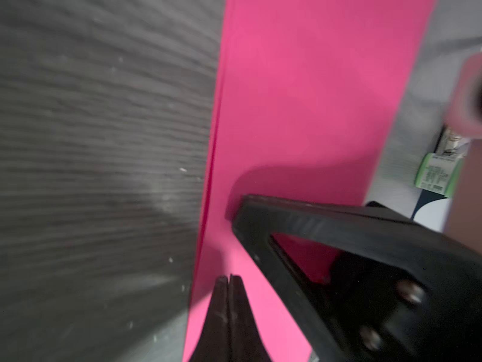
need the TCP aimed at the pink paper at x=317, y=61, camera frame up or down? Go up to aim at the pink paper at x=317, y=61.
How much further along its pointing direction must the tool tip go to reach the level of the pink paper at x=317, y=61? Roughly 1.1 inches.
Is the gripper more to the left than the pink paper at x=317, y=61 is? yep
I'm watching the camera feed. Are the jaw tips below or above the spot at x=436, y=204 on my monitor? The jaw tips appear below the spot at x=436, y=204 in the image.
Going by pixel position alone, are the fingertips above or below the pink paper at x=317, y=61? The fingertips appear below the pink paper at x=317, y=61 in the image.
